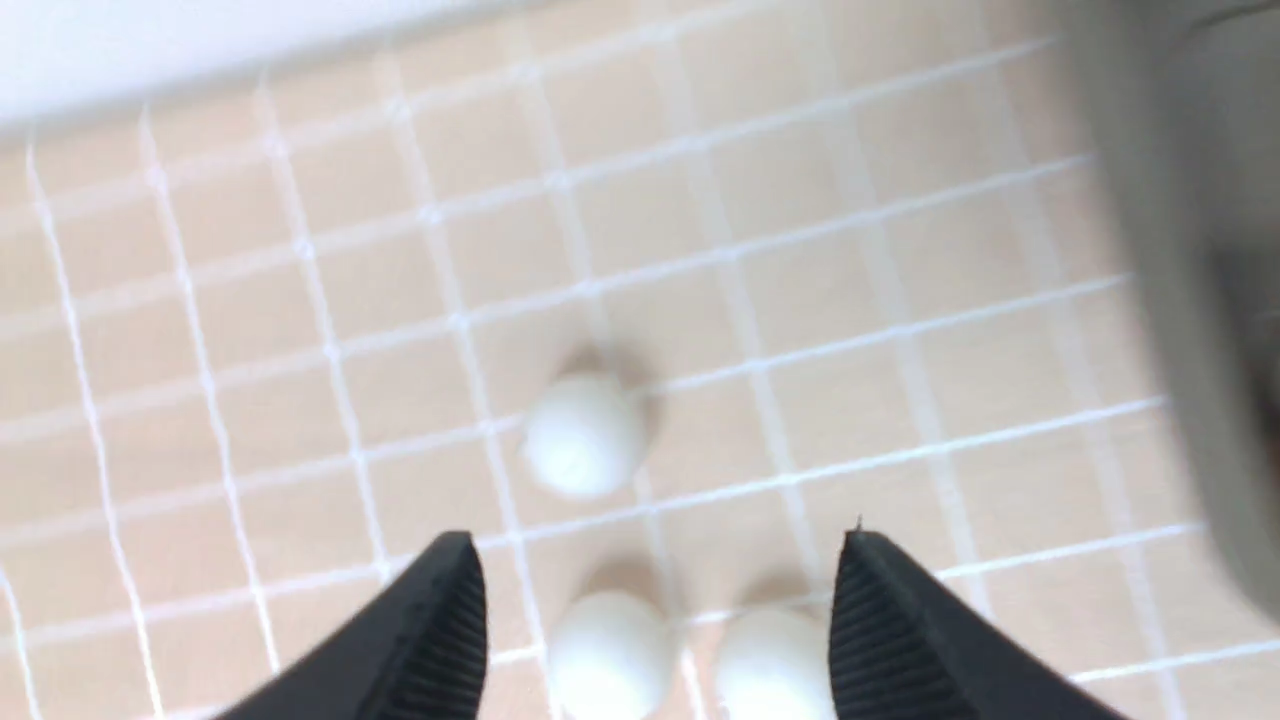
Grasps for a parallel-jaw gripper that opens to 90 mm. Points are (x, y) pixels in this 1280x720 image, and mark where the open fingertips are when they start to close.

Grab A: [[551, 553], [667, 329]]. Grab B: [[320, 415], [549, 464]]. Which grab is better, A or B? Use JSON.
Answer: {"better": "A", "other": "finger_hits_object"}

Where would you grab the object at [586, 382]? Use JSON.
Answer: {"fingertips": [[577, 346], [607, 526]]}

